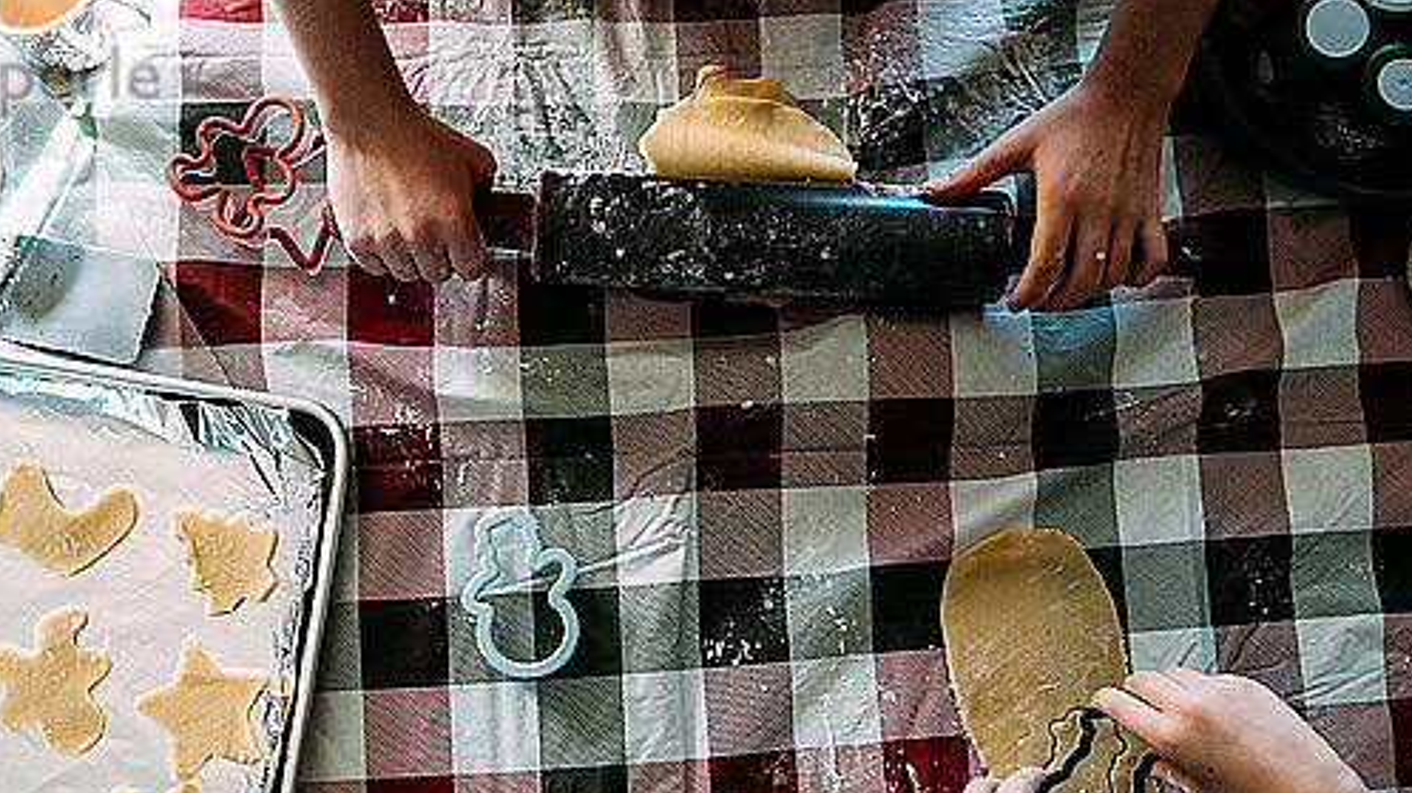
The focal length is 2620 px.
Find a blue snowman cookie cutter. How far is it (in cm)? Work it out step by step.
Location: (552, 595)
Endpoints: (504, 510), (538, 677)
Size in the image = sqrt((538 - 504)^2 + (677 - 510)^2) = 170 px
Real size: about 8.9 cm
Distance = focal length * real size / size in the image = 2620 * 8.9 / 170 = 137.2 cm
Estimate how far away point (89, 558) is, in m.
1.349
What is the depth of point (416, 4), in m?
1.426
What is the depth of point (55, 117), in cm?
142.4
